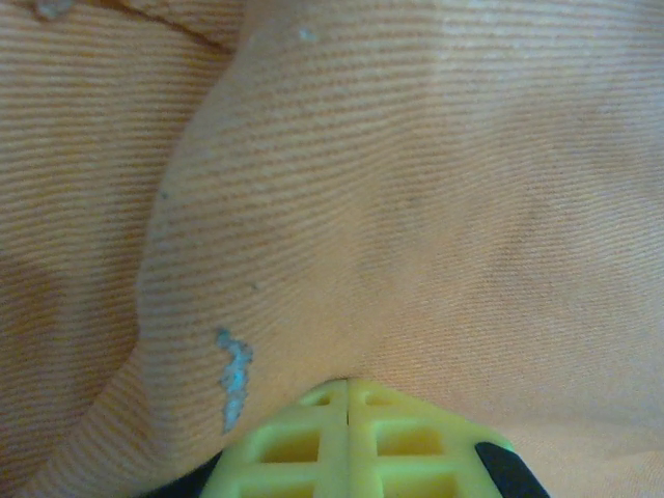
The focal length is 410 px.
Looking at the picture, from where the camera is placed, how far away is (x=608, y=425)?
12.8cm

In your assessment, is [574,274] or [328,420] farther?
[574,274]

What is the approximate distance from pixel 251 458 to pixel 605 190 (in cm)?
9.5

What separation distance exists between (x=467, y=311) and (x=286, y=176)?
64mm

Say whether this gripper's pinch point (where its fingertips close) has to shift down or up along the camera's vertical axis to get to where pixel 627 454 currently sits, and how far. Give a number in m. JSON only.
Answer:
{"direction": "down", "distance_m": 0.032}

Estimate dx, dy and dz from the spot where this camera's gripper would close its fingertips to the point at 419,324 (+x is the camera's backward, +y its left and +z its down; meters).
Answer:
(-0.001, -0.018, -0.018)

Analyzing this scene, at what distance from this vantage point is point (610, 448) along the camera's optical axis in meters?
0.131

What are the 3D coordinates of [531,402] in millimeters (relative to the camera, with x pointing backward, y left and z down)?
(-112, -54, 42)

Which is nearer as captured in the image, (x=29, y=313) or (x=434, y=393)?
(x=29, y=313)

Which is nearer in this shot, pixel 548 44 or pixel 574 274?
pixel 548 44

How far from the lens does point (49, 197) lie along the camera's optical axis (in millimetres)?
63

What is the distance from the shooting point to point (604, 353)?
11.1 centimetres

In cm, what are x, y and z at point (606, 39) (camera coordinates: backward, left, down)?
(-7.7, -5.1, -4.0)

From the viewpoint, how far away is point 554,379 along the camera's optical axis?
11.0cm

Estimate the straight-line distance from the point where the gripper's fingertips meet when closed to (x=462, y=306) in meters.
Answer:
0.036

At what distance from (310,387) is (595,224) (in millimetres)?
76

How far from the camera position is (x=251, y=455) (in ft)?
0.204

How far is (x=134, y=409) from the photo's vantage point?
0.180 ft

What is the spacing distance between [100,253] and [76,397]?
27mm

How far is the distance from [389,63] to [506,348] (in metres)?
0.077

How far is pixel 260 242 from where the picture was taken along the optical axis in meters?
0.052

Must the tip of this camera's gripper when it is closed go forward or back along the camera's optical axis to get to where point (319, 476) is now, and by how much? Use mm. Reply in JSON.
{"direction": "back", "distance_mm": 37}

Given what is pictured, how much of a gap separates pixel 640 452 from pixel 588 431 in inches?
0.90

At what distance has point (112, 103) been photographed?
6.3cm

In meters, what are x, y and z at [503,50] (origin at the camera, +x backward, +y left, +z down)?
(-0.067, -0.028, -0.033)
